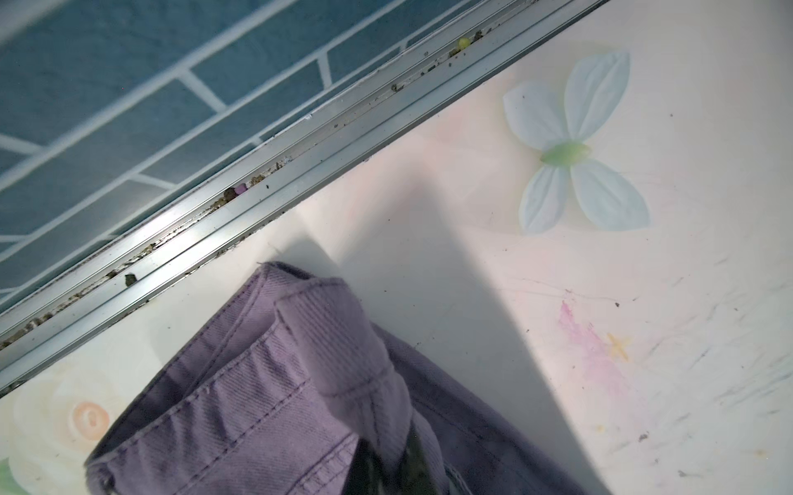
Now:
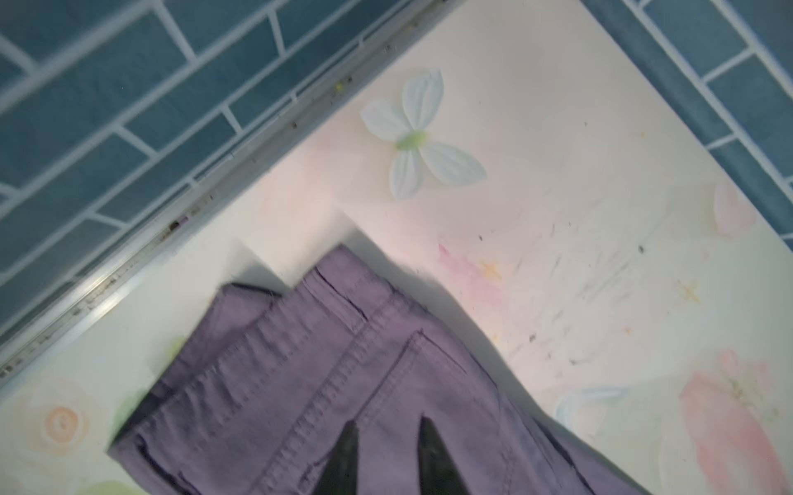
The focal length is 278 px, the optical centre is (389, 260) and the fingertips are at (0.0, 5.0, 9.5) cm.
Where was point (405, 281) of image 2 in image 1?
[509, 339]
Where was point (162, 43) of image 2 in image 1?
out of view
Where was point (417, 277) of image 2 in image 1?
[525, 337]
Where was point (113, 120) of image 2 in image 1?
[179, 61]
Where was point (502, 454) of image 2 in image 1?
out of view
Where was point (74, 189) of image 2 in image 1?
[118, 147]
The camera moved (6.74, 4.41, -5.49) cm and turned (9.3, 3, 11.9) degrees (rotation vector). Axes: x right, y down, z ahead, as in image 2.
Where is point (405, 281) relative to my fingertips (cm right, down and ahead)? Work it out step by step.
In image 1: (509, 339)
Lens distortion: small
Corrected for the turn = (509, 339) rotated by (-9.3, -3, -11.9) degrees = (517, 361)
Shift in x = 517 - 405 = 112 px
Pixels from centre = 517 - 389 = 128 px
Depth = (focal length * move right - pixels from centre * move ahead) / shift = (278 * 6.74 - 128 * (-5.49)) / 112 = (1873.72 - (-702.72)) / 112 = 2576.44 / 112 = 23.0 cm
Right of the camera = (x - centre x) * depth / focal length = (405 - 389) * 23.0 / 278 = 1.3 cm
Down from the camera = (y - centre y) * depth / focal length = (281 - 260) * 23.0 / 278 = 1.7 cm
From the fingertips = (right, down, depth) - fingertips = (1.3, 1.7, 23.0) - (0.0, 5.0, 9.5) = (1.3, -3.3, 13.5) cm
Between the fingers? no
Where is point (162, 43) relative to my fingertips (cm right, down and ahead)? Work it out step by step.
In image 1: out of view, so can't triangulate
Depth by eye ≈ 16.2 cm
Right of the camera ≈ -13.2 cm
Down from the camera ≈ -11.9 cm
From the fingertips = (right, down, depth) - fingertips = (-13.2, -11.9, 16.2) - (0.0, 5.0, 9.5) = (-13.2, -16.9, 6.7) cm
Between the fingers? no
